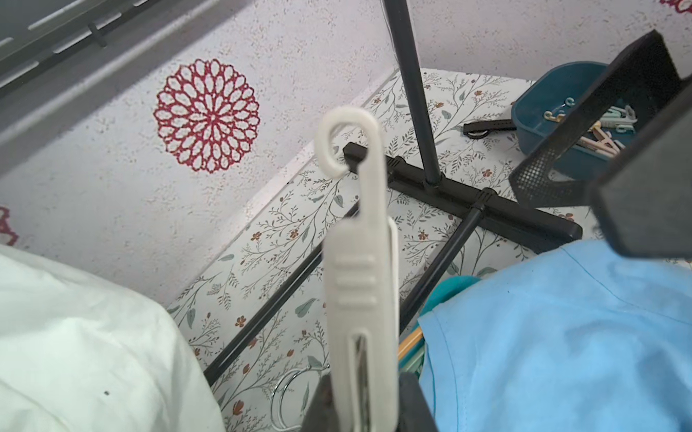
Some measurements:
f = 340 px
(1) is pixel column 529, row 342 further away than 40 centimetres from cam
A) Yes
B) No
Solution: B
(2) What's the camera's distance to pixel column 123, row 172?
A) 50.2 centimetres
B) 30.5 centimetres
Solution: A
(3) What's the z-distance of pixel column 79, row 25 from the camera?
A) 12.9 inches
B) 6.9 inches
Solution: A
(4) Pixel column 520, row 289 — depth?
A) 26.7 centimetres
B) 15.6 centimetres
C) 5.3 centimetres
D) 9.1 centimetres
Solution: A
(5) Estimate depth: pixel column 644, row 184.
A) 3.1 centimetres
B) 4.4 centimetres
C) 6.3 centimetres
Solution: C
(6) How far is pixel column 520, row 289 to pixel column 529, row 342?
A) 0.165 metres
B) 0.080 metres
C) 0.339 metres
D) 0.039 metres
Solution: D
